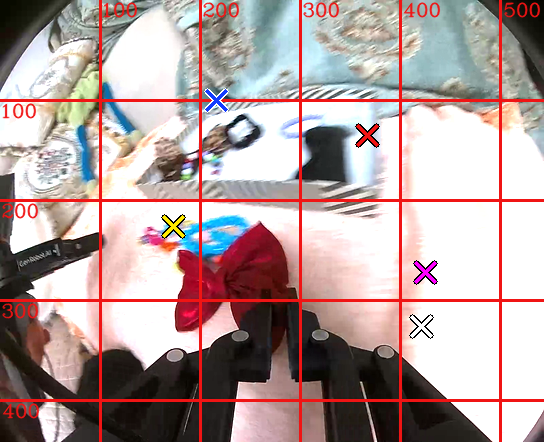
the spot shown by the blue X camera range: 16 inches
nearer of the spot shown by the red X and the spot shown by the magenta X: the spot shown by the magenta X
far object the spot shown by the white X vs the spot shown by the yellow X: the spot shown by the yellow X
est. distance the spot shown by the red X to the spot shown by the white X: 9 inches
